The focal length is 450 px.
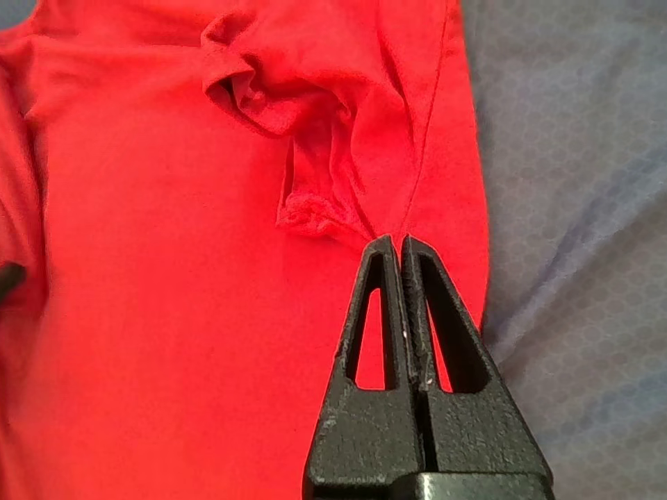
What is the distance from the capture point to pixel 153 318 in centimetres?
30.0

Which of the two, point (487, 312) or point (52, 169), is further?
point (52, 169)

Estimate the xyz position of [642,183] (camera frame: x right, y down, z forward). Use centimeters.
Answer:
(13.4, -2.9, 18.3)

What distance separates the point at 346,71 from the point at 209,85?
0.07 meters

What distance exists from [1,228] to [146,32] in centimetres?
18.7

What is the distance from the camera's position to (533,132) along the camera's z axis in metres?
0.21

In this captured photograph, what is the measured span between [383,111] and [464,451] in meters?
0.18

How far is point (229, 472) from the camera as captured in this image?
0.861 ft

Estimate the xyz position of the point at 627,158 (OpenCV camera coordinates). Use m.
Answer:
(0.130, -0.040, 0.188)

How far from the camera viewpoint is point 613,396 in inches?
7.17

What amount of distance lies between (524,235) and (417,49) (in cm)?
10.6

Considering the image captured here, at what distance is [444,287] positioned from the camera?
103 millimetres

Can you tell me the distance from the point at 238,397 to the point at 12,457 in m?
0.21

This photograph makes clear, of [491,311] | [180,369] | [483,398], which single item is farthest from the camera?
[180,369]

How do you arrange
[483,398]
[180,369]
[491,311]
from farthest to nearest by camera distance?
[180,369], [491,311], [483,398]

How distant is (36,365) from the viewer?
0.34m

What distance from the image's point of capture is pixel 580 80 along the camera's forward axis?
0.20 meters

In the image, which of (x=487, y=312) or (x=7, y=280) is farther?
(x=7, y=280)

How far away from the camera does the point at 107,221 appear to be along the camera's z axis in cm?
32.4

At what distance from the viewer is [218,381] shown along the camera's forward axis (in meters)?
0.27

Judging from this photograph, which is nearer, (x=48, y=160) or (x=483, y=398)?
(x=483, y=398)

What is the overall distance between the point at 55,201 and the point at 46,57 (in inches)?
4.52

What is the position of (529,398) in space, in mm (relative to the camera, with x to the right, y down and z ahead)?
(90, 69, 199)
